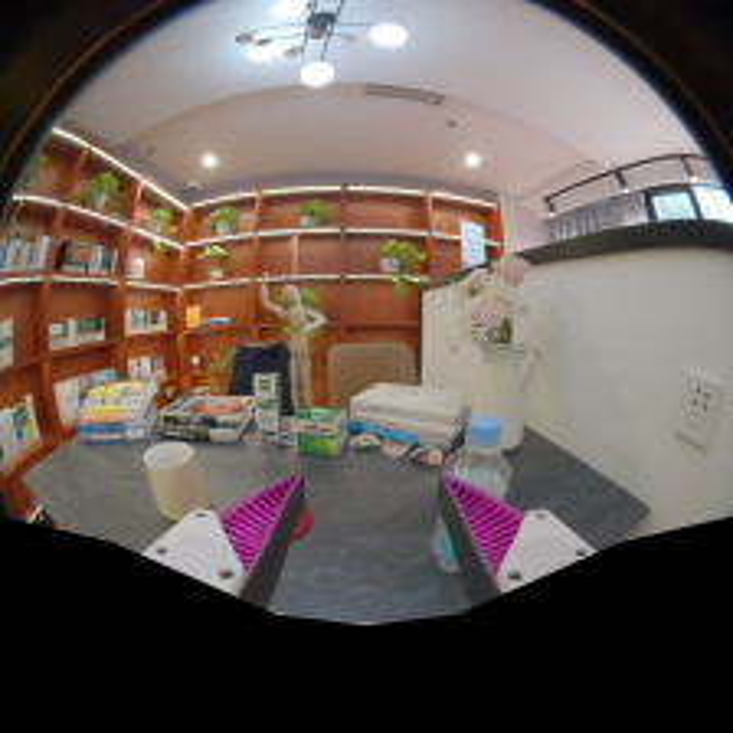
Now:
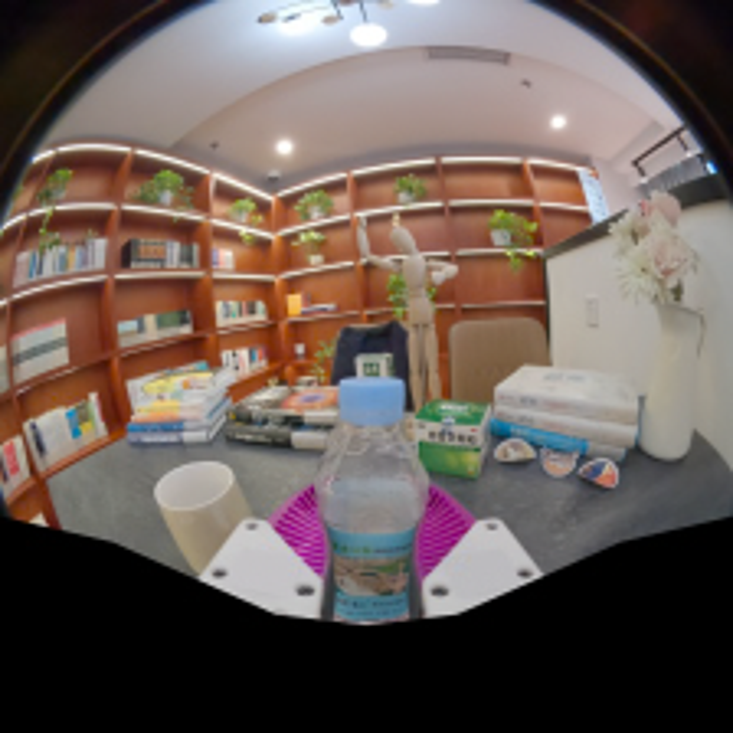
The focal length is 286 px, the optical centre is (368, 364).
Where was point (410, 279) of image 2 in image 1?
[293, 323]
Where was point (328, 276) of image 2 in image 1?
[226, 291]
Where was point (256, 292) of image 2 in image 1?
[160, 302]
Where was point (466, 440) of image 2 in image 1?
[326, 430]
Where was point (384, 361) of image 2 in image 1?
[273, 379]
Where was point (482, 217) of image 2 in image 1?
[375, 244]
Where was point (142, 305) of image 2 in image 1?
[67, 309]
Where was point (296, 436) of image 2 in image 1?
[213, 433]
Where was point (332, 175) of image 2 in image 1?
[244, 192]
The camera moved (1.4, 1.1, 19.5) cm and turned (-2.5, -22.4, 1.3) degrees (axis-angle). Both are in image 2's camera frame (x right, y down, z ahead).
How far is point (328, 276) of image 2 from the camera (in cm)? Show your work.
In image 1: (226, 291)
Lens distortion: too large to triangulate
Estimated depth ≈ 250.4 cm
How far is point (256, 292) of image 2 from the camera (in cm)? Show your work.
In image 1: (160, 302)
Lens distortion: too large to triangulate
Estimated depth ≈ 250.0 cm
